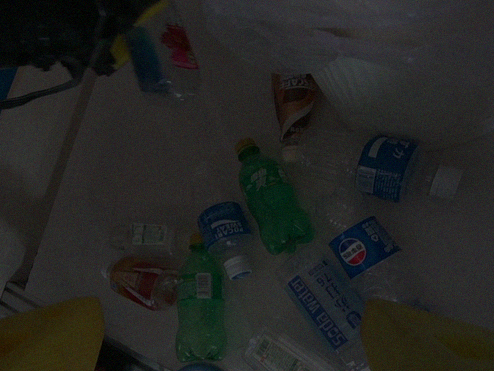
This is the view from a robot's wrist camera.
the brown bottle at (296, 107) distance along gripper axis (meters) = 0.346
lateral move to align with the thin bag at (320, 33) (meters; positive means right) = +0.049
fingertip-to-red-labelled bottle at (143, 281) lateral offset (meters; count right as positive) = -0.118
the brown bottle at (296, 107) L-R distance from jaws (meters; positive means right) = +0.080
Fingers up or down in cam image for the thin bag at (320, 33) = up
